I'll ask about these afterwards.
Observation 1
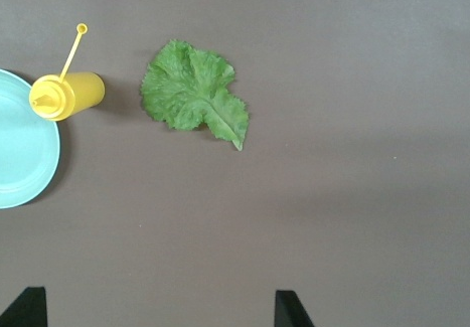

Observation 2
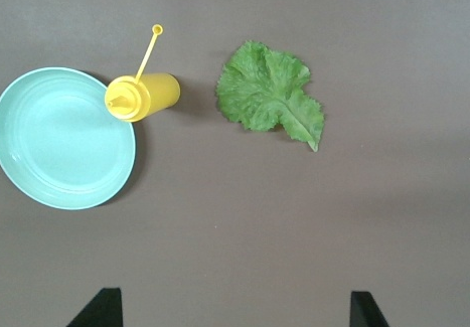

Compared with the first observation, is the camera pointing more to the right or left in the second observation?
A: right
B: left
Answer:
B: left
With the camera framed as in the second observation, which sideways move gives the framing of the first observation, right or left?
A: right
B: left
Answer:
A: right
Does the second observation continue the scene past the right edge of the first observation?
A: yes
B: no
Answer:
B: no
